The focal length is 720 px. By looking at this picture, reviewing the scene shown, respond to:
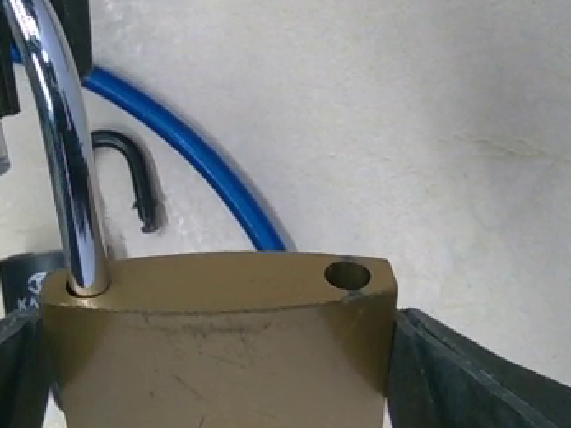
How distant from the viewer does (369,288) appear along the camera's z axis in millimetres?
137

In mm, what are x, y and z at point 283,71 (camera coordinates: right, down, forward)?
(-1, -64, 318)

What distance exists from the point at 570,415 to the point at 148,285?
76 mm

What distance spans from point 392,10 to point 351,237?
3.94 inches

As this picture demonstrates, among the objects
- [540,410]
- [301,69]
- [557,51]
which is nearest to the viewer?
[540,410]

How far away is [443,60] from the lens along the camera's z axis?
11.93 inches

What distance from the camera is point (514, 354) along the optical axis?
315 millimetres

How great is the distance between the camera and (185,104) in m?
0.330

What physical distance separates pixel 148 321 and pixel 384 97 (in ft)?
0.668

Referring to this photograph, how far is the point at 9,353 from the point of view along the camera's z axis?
132 mm

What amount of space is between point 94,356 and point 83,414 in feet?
0.051

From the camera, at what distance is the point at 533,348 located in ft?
1.026

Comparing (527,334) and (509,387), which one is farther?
(527,334)

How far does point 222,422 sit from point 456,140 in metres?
0.198

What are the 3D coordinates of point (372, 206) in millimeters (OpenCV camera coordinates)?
(37, -4, 318)

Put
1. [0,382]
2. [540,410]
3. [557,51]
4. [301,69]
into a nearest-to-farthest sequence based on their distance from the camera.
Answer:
[540,410] < [0,382] < [557,51] < [301,69]

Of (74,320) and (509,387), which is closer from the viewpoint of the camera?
(509,387)

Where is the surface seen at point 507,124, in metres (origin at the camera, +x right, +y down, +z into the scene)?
(0.091, -0.038, 0.302)

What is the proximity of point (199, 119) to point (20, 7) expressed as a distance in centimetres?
21.7

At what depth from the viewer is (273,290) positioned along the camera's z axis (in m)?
0.136

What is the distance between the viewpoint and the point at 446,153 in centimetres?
30.9

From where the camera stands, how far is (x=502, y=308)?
1.026 feet

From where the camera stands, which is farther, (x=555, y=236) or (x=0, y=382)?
(x=555, y=236)
